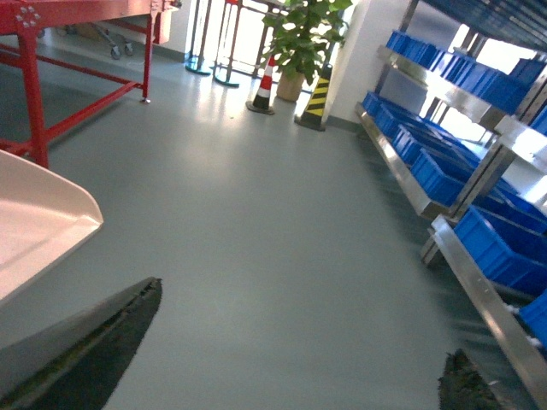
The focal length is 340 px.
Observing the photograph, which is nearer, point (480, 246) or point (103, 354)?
point (103, 354)

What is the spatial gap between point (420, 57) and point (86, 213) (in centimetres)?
264.0

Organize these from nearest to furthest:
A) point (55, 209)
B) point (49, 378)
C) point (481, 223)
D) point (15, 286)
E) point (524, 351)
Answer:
point (49, 378), point (15, 286), point (55, 209), point (524, 351), point (481, 223)

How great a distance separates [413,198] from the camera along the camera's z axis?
2.045 meters

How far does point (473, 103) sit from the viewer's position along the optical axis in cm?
171.1

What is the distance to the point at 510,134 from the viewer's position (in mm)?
1454

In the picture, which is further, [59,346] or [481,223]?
[481,223]

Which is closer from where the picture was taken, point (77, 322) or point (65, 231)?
point (77, 322)

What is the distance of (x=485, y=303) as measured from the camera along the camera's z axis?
4.426 feet

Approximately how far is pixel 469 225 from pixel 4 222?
5.628ft

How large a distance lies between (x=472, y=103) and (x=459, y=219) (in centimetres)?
59.8

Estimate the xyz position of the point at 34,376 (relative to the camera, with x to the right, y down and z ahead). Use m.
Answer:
(-0.046, 0.031, 0.064)

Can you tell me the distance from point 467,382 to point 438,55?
8.483ft

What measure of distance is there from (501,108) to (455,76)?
411 mm

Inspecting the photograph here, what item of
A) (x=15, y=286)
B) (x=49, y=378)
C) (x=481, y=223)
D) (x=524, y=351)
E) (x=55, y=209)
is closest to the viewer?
(x=49, y=378)

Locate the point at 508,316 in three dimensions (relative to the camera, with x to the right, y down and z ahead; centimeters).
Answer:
(83.4, 38.7, 124.6)

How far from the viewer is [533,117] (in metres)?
1.513

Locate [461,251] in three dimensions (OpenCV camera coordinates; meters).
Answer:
(0.825, 0.184, 1.548)

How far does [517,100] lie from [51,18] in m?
2.173

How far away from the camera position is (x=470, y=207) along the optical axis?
161.3cm

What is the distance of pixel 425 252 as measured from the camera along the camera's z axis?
6.714ft

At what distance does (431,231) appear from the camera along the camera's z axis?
1.818m

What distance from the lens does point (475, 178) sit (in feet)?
5.794
